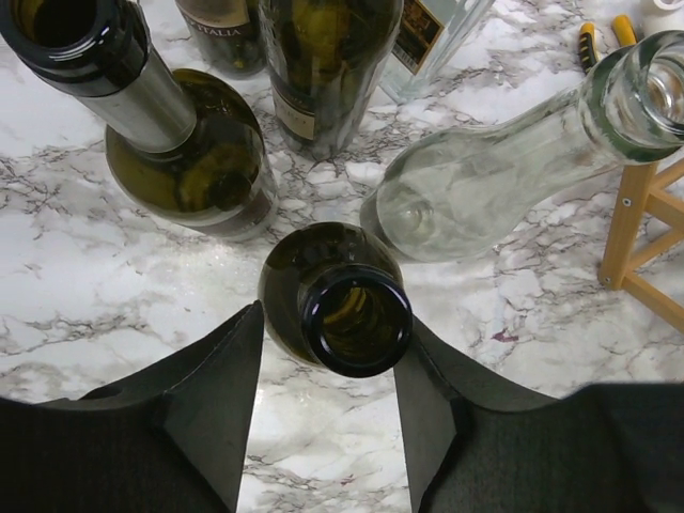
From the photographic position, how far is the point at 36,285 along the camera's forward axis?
1.197ft

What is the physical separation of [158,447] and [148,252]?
0.347 meters

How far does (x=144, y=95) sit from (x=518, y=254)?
373mm

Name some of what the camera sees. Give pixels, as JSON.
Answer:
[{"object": "clear glass bottle", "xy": [480, 176]}, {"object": "dark green wine bottle", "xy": [322, 280]}]

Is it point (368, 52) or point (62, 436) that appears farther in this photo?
point (368, 52)

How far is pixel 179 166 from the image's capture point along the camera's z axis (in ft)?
0.584

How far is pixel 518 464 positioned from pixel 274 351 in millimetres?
354

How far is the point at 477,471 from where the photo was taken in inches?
2.37

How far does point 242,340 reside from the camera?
116mm

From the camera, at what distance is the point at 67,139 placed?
0.369m

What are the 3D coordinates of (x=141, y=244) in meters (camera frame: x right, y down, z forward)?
(-0.183, -0.016, 0.375)

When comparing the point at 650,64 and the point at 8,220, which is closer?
the point at 650,64

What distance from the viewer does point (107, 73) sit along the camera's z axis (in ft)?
0.338

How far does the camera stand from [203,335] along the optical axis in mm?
380

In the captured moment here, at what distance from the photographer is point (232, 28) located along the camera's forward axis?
0.304 meters

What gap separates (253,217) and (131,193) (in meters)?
0.083

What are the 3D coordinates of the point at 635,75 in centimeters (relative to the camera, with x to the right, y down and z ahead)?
(7.1, -4.6, 10.2)

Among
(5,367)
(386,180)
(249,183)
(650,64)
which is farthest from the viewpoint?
(5,367)
